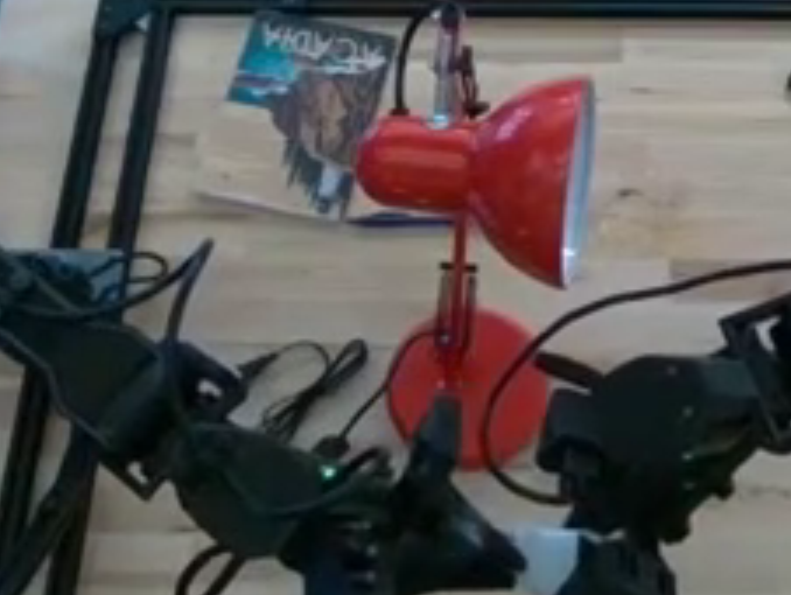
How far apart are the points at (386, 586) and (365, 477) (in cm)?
7.7
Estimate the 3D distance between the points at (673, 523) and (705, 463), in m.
0.051
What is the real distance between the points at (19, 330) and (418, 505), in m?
0.249
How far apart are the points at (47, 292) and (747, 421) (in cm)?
40.3
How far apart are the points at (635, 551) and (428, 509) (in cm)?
12.3
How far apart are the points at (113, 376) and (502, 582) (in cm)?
26.5
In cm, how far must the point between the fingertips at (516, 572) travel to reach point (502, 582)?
1.1
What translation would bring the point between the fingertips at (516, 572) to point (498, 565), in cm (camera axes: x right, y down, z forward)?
-1.0, -0.9, -1.4
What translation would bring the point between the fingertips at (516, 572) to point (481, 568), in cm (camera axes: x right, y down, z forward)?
-2.2, -0.3, -0.2
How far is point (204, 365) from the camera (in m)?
0.638
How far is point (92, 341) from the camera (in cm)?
63.5
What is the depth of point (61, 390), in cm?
62.4
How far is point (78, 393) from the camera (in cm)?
62.4
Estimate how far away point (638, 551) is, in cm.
63.7
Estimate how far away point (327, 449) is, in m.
0.680
